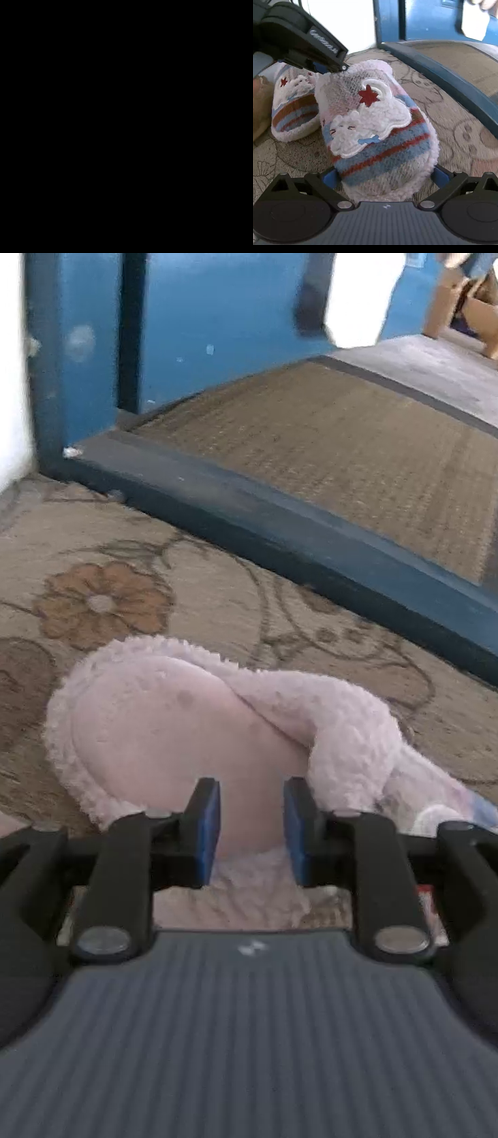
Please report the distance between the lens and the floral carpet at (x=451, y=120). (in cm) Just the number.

17.4

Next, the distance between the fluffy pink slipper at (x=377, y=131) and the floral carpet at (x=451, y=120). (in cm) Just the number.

12.4

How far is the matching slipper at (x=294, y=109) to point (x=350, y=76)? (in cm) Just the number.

11.4

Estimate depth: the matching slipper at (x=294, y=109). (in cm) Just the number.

18.0

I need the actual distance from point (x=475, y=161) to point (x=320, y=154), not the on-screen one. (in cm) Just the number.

18.8

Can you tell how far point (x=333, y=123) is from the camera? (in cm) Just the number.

11.2

